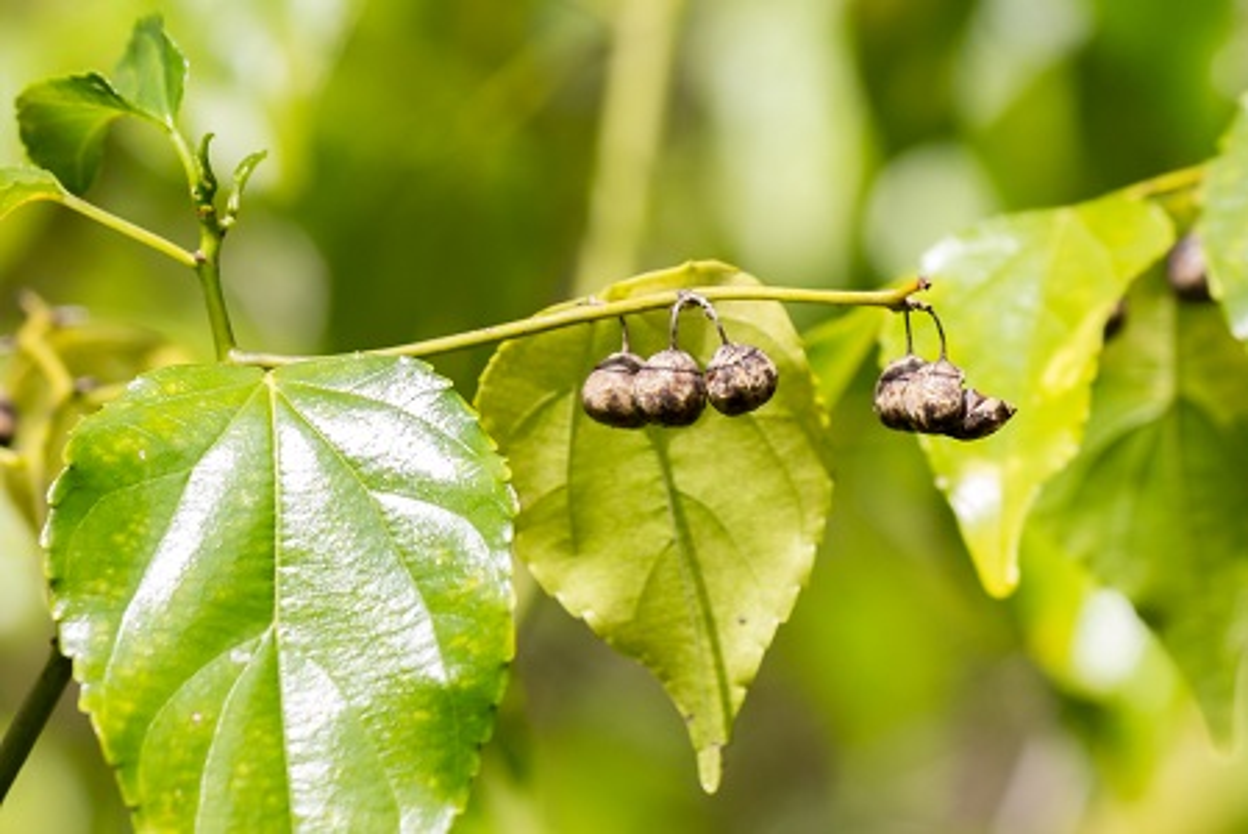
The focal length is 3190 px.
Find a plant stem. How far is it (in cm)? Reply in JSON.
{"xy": [621, 307], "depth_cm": 44.0}
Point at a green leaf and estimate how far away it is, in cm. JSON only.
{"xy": [668, 504], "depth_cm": 46.8}
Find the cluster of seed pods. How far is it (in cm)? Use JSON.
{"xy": [676, 379], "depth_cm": 43.2}
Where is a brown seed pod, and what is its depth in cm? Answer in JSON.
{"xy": [935, 401], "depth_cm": 42.5}
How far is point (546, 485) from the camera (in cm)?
46.7
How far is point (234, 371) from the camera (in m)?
0.431
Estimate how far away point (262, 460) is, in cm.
42.3
